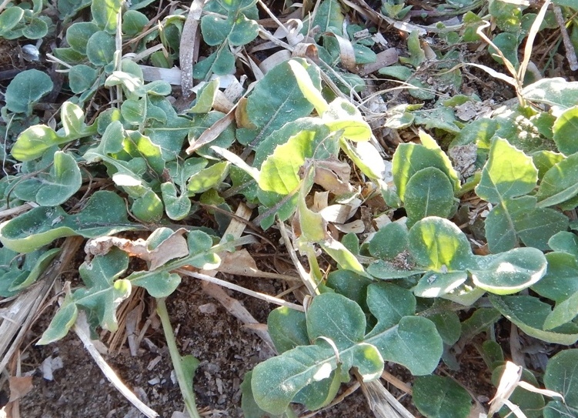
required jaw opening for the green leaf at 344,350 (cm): 4
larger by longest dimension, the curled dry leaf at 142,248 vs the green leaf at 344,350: green leaf
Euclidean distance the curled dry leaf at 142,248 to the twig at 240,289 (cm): 5
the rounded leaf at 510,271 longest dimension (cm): 3
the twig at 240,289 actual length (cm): 6
